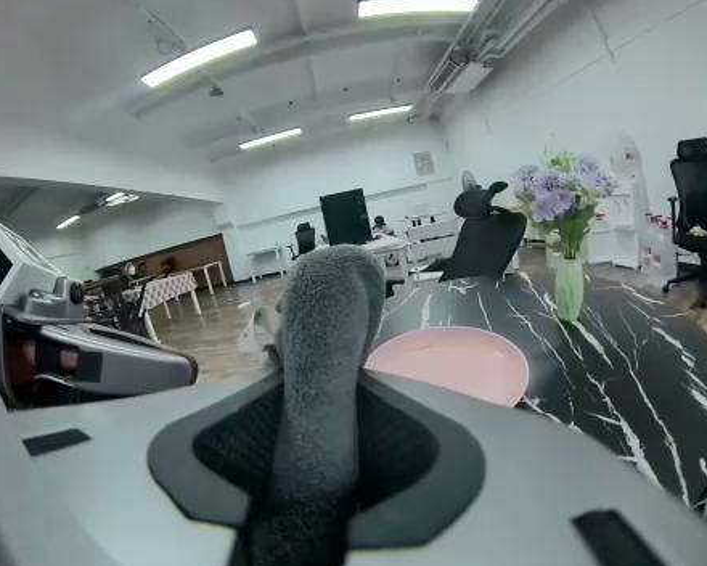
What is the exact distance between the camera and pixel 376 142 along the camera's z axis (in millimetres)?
5177

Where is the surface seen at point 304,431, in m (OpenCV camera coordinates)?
(-0.017, 0.056, 0.084)

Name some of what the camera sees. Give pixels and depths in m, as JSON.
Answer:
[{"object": "grey cloth", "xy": [328, 325], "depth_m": 0.093}]

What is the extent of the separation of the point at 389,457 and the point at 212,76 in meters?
4.06

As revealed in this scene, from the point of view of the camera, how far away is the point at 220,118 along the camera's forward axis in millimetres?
3456

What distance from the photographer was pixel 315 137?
5020 mm

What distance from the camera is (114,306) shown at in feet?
7.03

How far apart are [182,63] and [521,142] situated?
4.53 m

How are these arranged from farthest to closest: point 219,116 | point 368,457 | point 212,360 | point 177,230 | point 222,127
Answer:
point 177,230
point 222,127
point 219,116
point 212,360
point 368,457

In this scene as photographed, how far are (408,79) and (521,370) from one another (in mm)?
5221

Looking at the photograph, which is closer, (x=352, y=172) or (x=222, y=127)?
(x=222, y=127)

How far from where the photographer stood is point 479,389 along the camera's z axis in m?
0.33

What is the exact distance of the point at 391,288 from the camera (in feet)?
4.50

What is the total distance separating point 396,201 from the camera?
216.60 inches

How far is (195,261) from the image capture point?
5.22m

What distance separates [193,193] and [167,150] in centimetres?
105.1

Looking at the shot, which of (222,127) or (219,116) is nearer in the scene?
(219,116)

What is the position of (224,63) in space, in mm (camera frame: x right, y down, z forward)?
(-1666, -2874, 2138)
